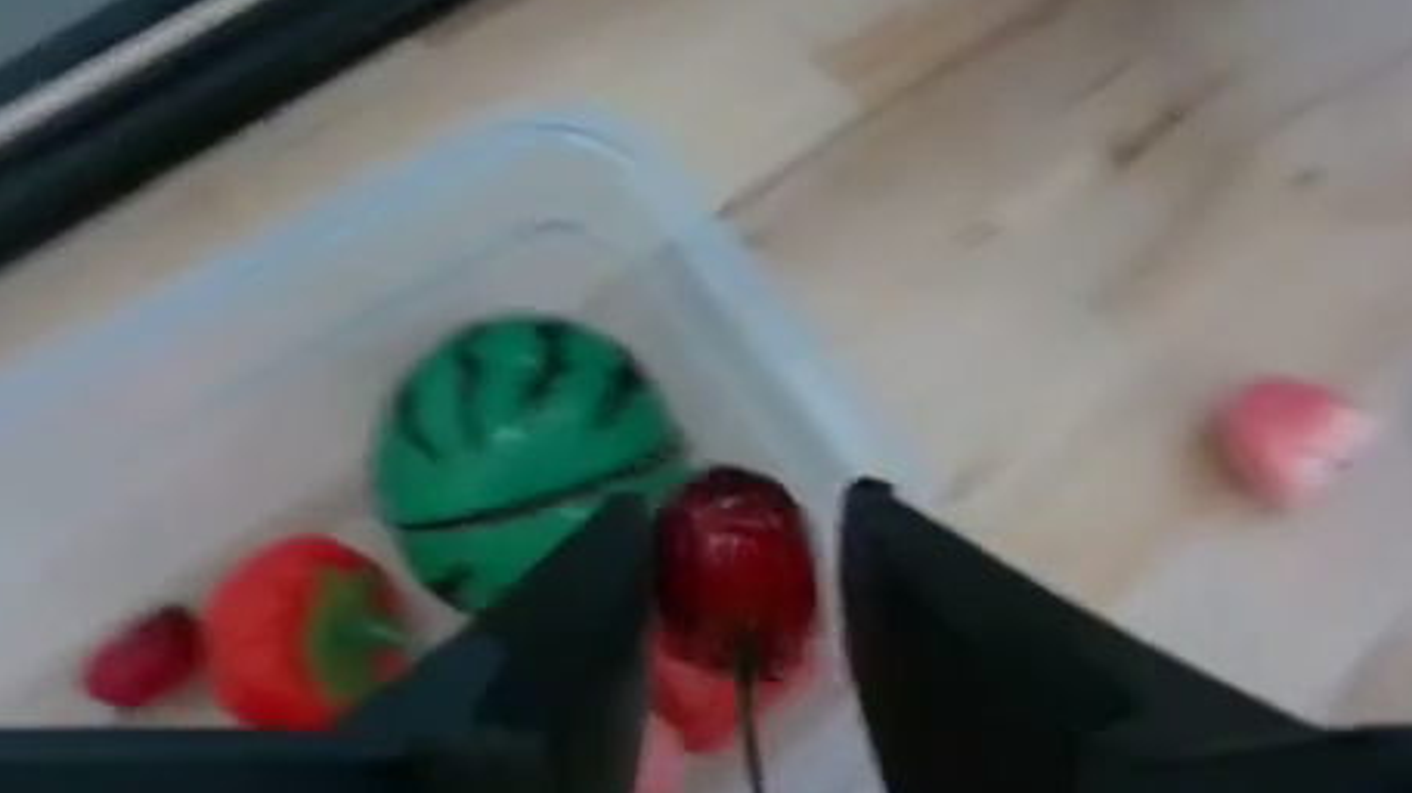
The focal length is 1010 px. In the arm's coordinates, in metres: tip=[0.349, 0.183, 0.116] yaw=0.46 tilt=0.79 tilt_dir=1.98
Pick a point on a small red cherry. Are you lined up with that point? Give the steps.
Small red cherry: at (735, 565)
Spot straight below the gripper: (737, 530)
Error right in the picture: about 0.000 m
Error up in the picture: about -0.005 m
Picture right, in the arm's axes = (cos(yaw), sin(yaw)) = (cos(0.46), sin(0.46)) = (0.896, 0.444)
Picture up, in the arm's axes = (-sin(yaw), cos(yaw)) = (-0.444, 0.896)
Move = error right * picture right + error up * picture up = 0.000 * (0.896, 0.444) + (-0.005) * (-0.444, 0.896) = (0.002, -0.004) m
Goal = tip + move = (0.349, 0.183) + (0.002, -0.004) = (0.351, 0.179) m
Length of the move = sqrt(0.002^2 + (-0.004)^2) = 0.004 m
Lined up (within 0.02 m)? 0.004 < 0.02, so yes
